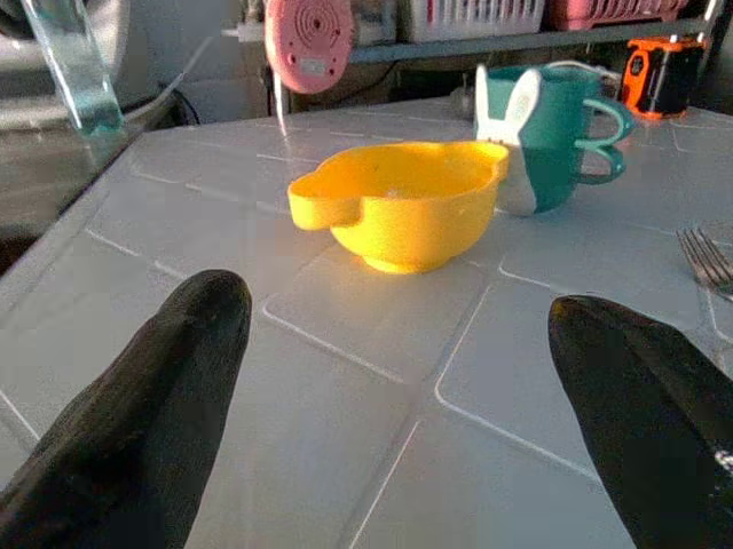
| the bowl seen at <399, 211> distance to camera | 0.236 m |
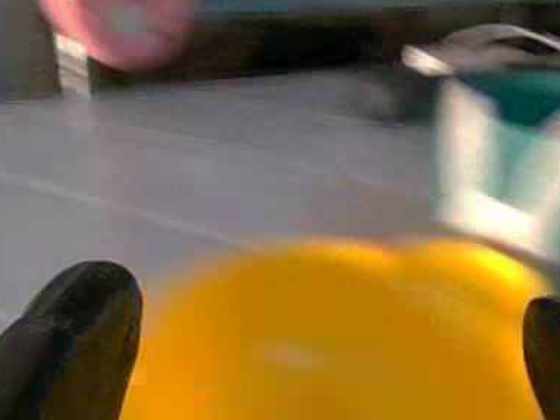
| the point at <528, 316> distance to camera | 0.099 m |
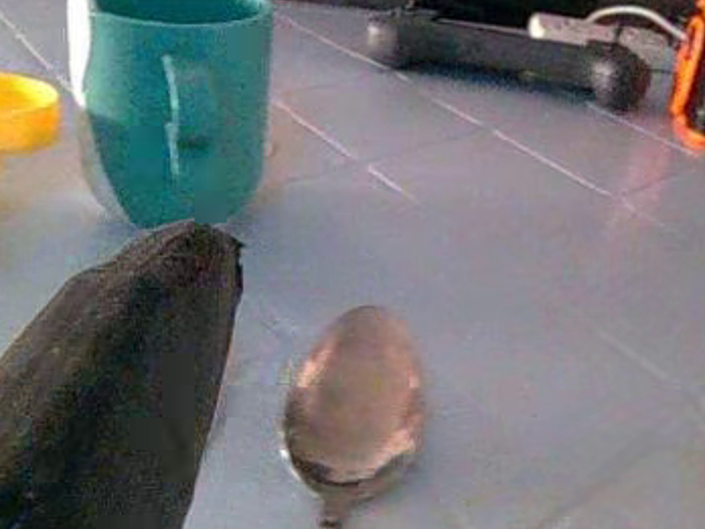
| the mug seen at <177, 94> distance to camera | 0.311 m |
